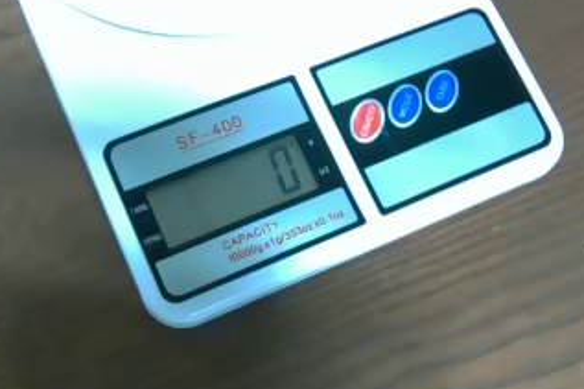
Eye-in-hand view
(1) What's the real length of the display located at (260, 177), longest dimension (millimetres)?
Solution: It's about 51 mm long.
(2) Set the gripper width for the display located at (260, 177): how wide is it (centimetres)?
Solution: About 2.0 cm across.
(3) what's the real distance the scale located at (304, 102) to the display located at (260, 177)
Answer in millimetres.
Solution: Looks like 31 mm.
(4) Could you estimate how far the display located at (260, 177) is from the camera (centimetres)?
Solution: I'd estimate 19.1 cm.
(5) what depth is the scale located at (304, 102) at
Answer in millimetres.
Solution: 197 mm or so.
